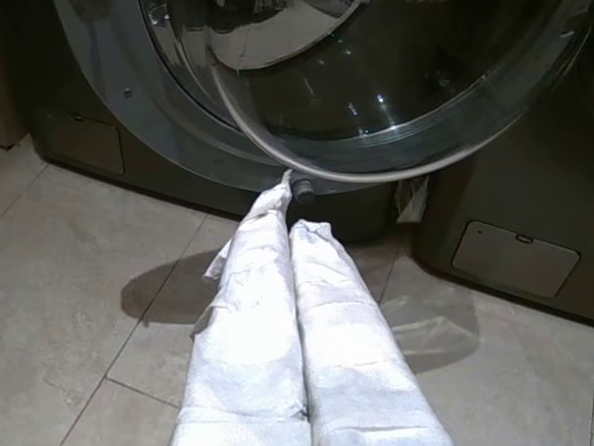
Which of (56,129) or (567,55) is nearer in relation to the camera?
(567,55)

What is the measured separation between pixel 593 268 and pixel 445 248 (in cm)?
21.0

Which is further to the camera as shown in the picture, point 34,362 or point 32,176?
point 32,176

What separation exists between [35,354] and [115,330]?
0.409 ft

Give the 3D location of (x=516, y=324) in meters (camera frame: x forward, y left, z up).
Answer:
(1.054, -0.346, -0.163)

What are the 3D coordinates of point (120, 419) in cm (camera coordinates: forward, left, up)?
(87.3, 25.1, -27.9)

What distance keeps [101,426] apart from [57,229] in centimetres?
39.8

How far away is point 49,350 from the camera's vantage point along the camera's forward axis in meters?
0.94

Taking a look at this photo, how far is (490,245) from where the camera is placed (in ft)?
3.33

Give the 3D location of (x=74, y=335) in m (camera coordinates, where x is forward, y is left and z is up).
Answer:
(0.960, 0.348, -0.174)

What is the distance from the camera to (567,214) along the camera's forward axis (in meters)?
0.93

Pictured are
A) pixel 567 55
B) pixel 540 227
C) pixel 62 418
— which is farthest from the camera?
pixel 540 227

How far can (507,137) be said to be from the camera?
885 millimetres

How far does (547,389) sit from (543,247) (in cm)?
21.1

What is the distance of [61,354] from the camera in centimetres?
93.5

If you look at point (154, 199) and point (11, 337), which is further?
point (154, 199)

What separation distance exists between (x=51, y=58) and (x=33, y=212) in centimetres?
28.0

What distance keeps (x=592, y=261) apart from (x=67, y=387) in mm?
786

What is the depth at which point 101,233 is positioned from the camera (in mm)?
1111

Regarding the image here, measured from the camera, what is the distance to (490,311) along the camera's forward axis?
1.07 metres

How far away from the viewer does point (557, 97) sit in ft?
2.73

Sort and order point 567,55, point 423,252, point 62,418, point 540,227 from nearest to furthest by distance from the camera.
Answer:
point 567,55
point 62,418
point 540,227
point 423,252

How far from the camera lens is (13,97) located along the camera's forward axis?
119.4 centimetres
